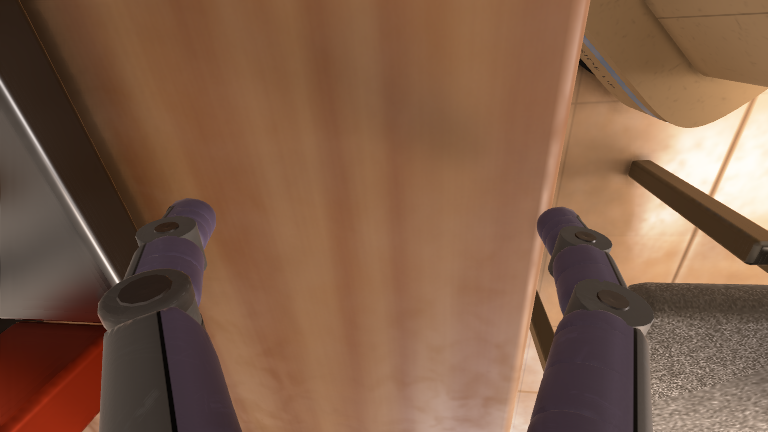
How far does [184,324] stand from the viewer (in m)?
0.073

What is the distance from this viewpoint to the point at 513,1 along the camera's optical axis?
0.128m

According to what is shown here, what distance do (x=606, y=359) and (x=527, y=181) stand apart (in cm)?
10.8

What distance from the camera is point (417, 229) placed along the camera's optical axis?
18.3cm

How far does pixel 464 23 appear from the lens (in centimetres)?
13.3

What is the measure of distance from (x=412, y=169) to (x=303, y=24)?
8.0 cm

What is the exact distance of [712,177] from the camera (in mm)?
894

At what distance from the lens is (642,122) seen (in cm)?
85.0

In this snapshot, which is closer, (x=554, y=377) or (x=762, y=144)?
(x=554, y=377)

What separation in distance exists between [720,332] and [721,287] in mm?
74

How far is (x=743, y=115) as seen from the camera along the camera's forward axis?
0.814 meters

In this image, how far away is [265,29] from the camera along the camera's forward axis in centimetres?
14.4

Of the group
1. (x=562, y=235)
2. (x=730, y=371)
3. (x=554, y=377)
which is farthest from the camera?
(x=730, y=371)

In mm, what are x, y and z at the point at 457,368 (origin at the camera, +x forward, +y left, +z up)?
(236, -53, -109)

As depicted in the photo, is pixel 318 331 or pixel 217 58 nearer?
pixel 217 58

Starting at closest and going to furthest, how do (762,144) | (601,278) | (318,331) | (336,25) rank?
1. (601,278)
2. (336,25)
3. (318,331)
4. (762,144)

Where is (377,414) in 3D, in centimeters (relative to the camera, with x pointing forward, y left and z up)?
(27.7, 0.5, -16.7)

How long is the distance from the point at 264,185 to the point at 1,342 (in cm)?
19.4

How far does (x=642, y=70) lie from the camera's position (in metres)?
0.626

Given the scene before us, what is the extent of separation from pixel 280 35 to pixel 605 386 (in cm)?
16.3

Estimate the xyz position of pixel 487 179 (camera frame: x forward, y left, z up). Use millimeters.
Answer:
(164, -52, 18)

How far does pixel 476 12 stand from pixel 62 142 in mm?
200

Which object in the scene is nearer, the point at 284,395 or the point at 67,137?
the point at 67,137
